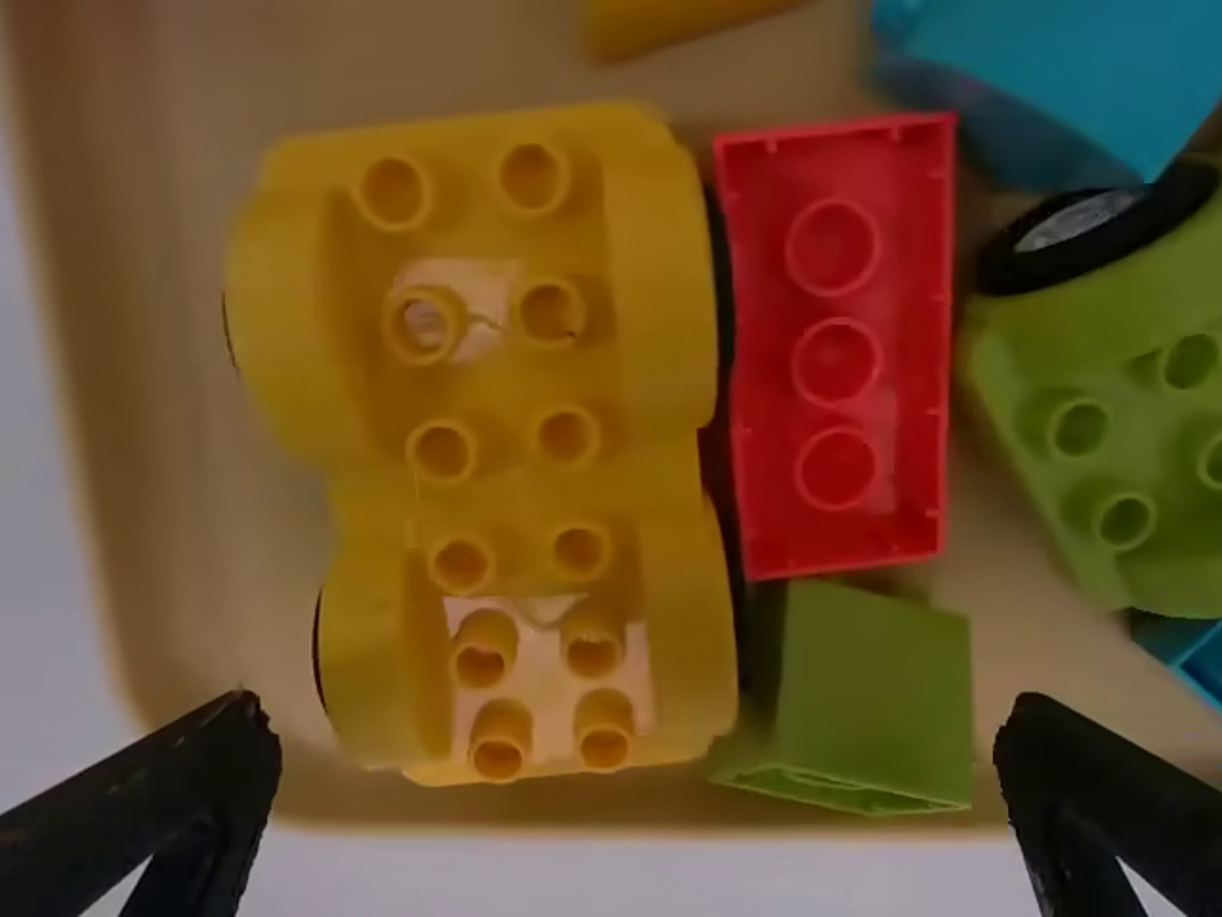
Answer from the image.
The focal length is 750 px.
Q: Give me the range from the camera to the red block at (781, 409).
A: roughly 110 millimeters
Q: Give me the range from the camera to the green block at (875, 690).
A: roughly 113 millimeters
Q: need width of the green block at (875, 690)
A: roughly 33 millimeters
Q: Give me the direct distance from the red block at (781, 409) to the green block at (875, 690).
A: roughly 45 millimeters
